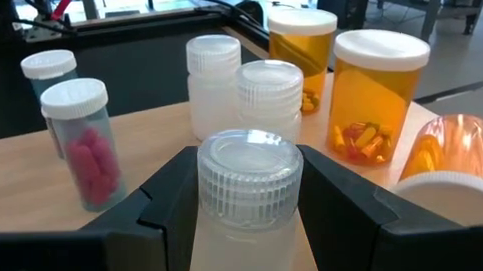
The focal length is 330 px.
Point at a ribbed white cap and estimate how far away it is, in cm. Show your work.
Position in the image: (250, 161)
Edges: (250, 130), (250, 228)
Size in pixels = 228 - 130 = 98 px
True size ≈ 3.0 cm
Depth = focal length × true size / size in pixels = 330 × 3.0 / 98 = 10.1 cm
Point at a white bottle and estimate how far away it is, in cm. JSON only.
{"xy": [212, 49], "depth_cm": 18.3}
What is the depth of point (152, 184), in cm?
7.7
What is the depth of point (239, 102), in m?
0.149
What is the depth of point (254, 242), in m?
0.098
